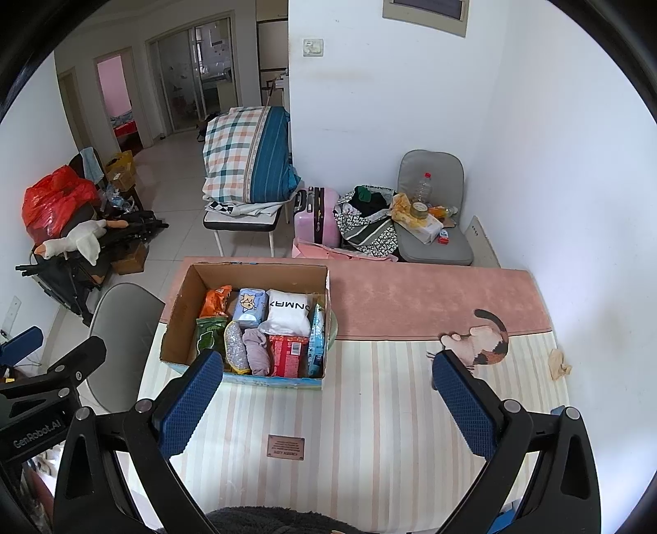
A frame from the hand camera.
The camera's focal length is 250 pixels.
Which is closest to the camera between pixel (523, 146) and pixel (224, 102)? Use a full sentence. Of the two, pixel (523, 146) and pixel (224, 102), the one nearest the camera is pixel (523, 146).
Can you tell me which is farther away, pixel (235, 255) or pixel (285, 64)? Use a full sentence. Given pixel (235, 255) and pixel (285, 64), the farther one from the lens is pixel (285, 64).
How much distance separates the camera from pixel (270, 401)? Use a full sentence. Pixel (270, 401) is at a depth of 18.9 in.
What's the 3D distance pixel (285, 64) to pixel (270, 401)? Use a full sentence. The segment joining pixel (285, 64) and pixel (270, 401) has a length of 146.5 in.
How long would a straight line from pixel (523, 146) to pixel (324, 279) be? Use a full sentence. Measured in 3D, the distance from pixel (523, 146) to pixel (324, 279) is 36.4 in.
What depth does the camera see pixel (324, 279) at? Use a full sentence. Pixel (324, 279) is at a depth of 23.3 in.
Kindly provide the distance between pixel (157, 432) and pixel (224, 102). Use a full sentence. Pixel (157, 432) and pixel (224, 102) sit about 168.7 in from each other.
